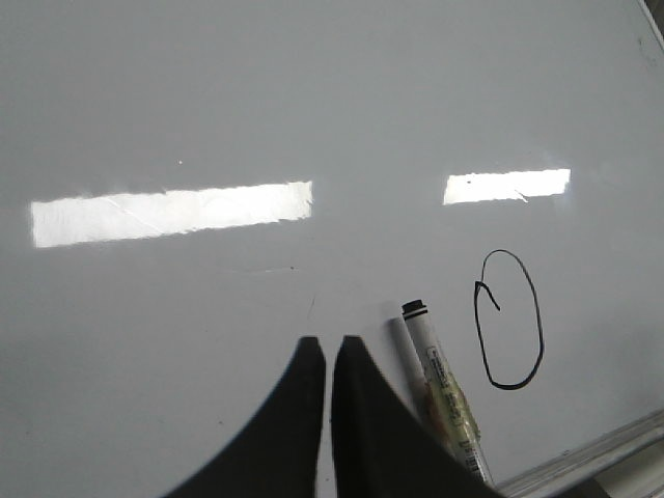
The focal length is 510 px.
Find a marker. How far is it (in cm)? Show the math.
Pixel: (452, 420)
Edge pixels: (428, 403), (459, 390)
Span in the image = √((459 - 428)² + (403 - 390)²) = 34 px
Physical span ≈ 2.0 cm
Depth = focal length · physical span / span in the image = 510 · 2.0 / 34 = 30.0 cm
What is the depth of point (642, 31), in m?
0.723
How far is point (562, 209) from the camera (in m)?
0.458
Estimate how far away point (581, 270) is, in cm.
44.0
